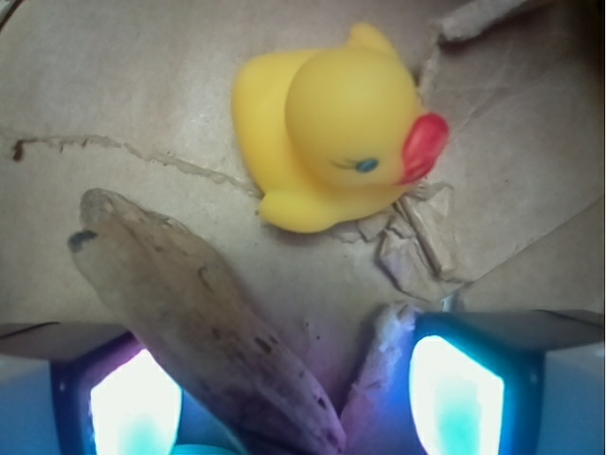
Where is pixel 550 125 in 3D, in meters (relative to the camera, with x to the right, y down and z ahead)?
(0.056, -0.023, 0.061)

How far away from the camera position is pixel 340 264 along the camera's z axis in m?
0.062

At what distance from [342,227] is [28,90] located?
2.92 inches

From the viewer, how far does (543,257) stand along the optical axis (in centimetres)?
6.1

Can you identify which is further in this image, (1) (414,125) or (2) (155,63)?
(2) (155,63)

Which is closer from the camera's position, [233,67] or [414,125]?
[414,125]

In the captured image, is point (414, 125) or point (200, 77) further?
point (200, 77)

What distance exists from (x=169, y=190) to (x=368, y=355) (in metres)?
0.051

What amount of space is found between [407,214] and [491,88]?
1.26 inches

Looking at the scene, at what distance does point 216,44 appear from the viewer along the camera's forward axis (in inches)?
2.52

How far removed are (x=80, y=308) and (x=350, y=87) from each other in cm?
6.4

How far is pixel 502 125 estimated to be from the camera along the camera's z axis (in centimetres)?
6.1

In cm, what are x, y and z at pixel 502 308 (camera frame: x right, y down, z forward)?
(4.4, 1.6, 6.1)

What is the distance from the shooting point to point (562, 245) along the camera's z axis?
6.1 cm

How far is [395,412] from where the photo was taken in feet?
0.202

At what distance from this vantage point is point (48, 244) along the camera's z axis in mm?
61

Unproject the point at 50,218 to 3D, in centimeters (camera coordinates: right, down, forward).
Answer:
(-4.9, -0.3, 6.2)

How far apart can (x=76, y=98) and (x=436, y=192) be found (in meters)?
0.078

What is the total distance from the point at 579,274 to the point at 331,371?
0.056 m

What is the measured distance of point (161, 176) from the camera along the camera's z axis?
63mm

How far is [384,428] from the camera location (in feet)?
0.201
